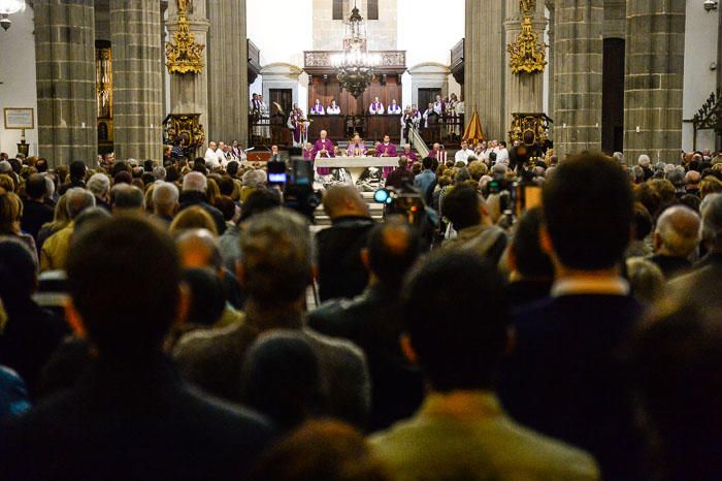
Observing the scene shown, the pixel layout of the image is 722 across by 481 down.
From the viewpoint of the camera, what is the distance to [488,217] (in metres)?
7.06

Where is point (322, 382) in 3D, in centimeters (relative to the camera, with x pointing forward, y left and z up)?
(272, 9, -33)

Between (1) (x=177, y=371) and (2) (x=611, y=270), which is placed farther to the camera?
(2) (x=611, y=270)

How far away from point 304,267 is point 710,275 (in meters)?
2.04

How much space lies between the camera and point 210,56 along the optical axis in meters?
34.8

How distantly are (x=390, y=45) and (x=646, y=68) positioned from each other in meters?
33.7

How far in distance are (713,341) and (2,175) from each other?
9.90 meters

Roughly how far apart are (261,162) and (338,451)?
2980 cm

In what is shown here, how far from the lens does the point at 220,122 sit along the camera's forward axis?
3578 cm

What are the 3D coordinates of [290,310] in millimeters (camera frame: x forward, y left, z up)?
(3566, 215, -212)

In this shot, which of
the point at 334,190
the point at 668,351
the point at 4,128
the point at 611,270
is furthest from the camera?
the point at 4,128

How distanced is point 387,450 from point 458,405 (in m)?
0.20

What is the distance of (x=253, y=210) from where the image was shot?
742cm

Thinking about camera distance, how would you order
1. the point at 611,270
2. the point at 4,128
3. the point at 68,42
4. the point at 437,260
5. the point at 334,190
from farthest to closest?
the point at 4,128
the point at 68,42
the point at 334,190
the point at 611,270
the point at 437,260

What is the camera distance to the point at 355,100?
5022 cm

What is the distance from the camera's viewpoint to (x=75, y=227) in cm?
688

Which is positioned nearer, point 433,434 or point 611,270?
point 433,434

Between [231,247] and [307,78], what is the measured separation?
44510 millimetres

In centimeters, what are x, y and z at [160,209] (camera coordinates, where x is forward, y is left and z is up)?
(860, 147, 23)

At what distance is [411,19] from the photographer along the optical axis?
168ft

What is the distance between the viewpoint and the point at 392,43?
168 feet

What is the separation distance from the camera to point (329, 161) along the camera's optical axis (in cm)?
2525
